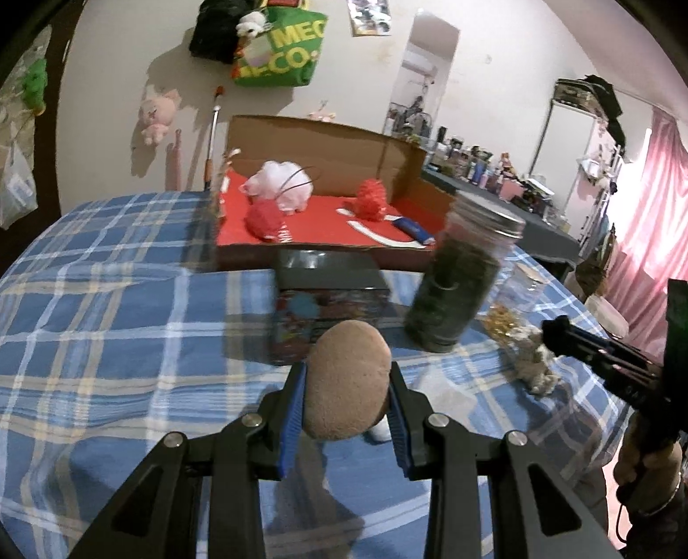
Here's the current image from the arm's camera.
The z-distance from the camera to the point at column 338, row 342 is 11.2 cm.
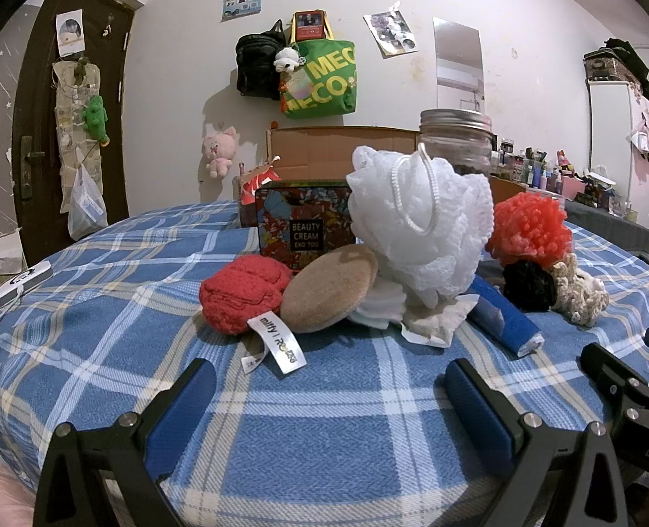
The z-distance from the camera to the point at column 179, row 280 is 18.9 cm.
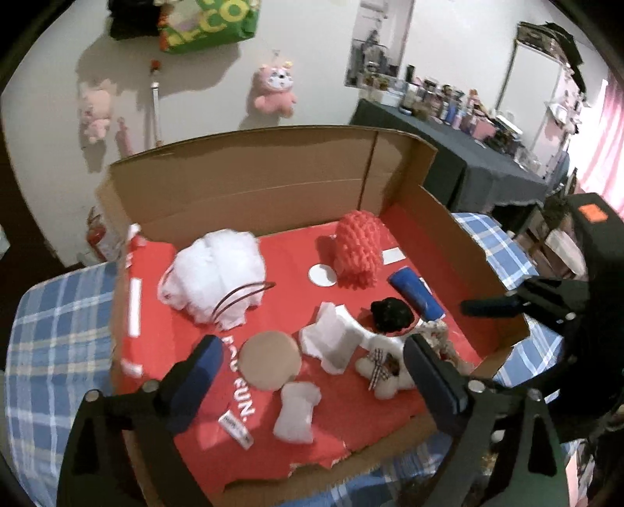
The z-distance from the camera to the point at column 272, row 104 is 77.0 cm.
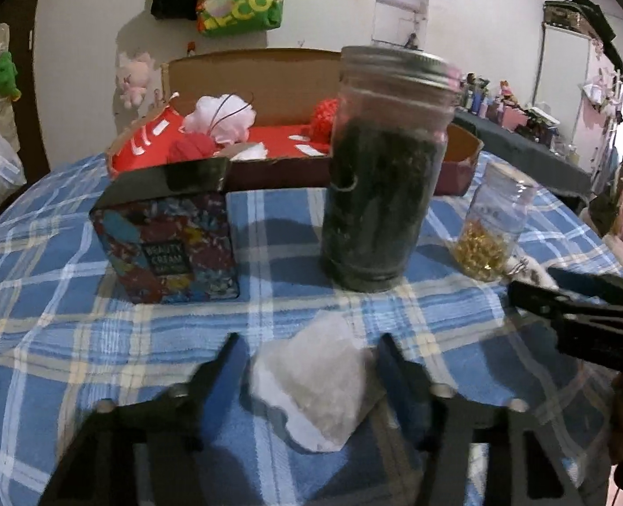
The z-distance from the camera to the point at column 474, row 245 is 16.6 cm.
